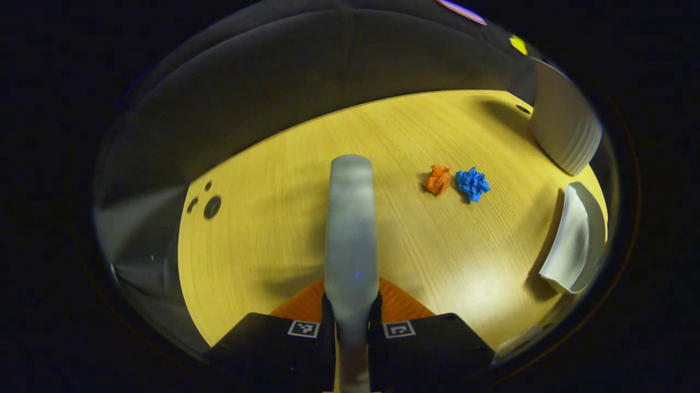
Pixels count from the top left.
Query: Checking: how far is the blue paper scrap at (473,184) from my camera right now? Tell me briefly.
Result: 17.4 cm, roughly.
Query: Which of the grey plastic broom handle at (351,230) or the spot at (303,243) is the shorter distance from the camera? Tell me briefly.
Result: The grey plastic broom handle at (351,230) is closer.
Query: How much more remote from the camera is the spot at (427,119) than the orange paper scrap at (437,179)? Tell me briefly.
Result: Looks like 7.1 cm.
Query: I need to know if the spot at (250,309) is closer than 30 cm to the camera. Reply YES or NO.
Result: YES.
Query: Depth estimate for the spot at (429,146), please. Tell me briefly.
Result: Depth: 23.0 cm.
